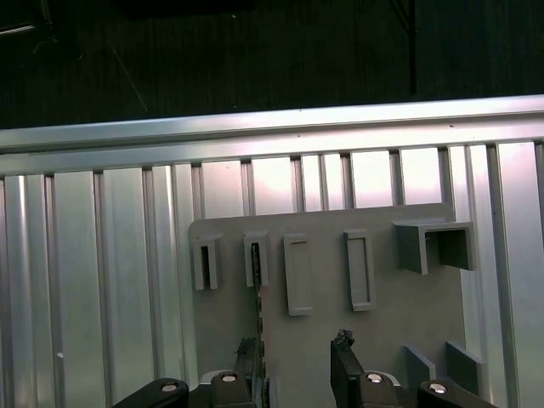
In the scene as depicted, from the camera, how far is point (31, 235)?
0.863ft

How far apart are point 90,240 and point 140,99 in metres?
0.970

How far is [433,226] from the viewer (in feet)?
0.732

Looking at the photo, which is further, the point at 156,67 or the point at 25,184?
the point at 156,67

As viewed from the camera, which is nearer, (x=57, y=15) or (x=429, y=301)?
(x=429, y=301)

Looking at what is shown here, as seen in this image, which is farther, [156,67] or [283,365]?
[156,67]

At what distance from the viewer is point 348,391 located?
11.1 cm

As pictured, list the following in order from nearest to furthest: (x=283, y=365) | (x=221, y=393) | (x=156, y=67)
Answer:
(x=221, y=393) < (x=283, y=365) < (x=156, y=67)

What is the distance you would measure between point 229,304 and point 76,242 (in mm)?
131

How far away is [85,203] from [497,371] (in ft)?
1.153

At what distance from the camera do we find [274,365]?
25.7 centimetres

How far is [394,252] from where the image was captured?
26.0 cm

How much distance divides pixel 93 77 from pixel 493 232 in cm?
122.7

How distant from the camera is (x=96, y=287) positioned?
0.862 feet

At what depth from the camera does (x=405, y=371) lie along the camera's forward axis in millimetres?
257

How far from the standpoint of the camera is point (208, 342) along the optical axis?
25.8 centimetres

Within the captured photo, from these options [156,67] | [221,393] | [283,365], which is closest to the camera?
[221,393]

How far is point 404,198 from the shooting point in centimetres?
26.6

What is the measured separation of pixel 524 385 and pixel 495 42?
1.244 metres

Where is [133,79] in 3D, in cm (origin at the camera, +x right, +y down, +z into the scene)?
(-45.4, -42.8, 110.9)

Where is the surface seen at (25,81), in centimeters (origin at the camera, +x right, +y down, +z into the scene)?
(-82.0, -42.5, 111.0)

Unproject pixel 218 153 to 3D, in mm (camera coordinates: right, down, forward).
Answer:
(-42, -44, 267)

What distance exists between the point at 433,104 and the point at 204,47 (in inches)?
40.23
